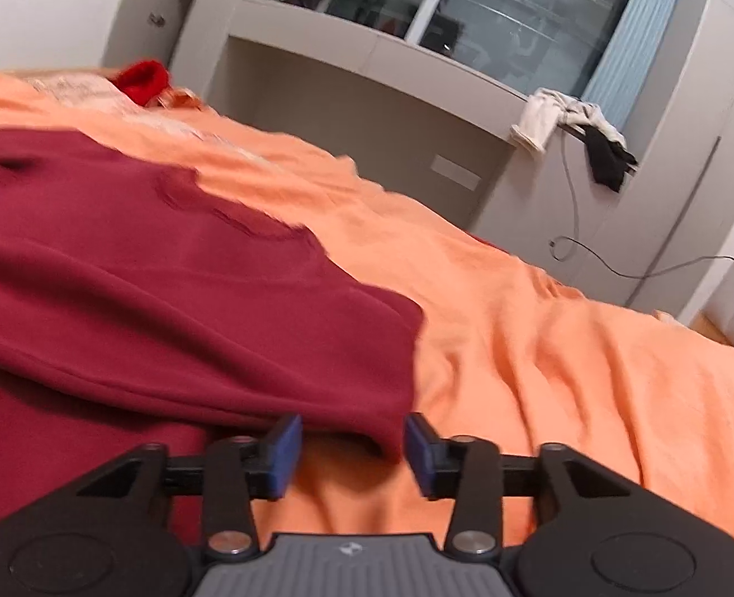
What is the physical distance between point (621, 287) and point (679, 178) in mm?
540

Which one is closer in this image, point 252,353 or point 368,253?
point 252,353

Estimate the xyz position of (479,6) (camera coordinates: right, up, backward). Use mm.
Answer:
(674, 1725, -1941)

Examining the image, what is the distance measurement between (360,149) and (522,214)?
1000 millimetres

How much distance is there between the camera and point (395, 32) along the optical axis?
2.058m

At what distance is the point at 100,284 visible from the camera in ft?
0.654

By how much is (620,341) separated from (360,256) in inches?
11.37

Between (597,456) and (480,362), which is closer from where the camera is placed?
(597,456)

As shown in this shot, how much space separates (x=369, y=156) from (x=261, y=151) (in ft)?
4.188

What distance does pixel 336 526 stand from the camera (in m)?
0.175

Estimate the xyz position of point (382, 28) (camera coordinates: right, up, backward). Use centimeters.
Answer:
(10.5, 159.3, -207.0)

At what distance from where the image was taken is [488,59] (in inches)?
81.27

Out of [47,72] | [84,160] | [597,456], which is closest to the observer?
[597,456]

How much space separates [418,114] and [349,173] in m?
1.163

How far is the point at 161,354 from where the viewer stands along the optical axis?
0.640ft

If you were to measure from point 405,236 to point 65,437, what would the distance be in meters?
0.420

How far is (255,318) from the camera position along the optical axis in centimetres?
24.2

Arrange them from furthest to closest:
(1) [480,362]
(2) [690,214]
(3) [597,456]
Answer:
(2) [690,214] → (1) [480,362] → (3) [597,456]

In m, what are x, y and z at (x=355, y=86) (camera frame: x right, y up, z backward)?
(-0.054, 1.131, -2.009)

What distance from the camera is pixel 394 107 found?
2012mm

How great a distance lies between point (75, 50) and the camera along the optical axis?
133.1 centimetres

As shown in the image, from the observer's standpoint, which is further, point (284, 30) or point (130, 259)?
point (284, 30)

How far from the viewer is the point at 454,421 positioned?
0.771 ft
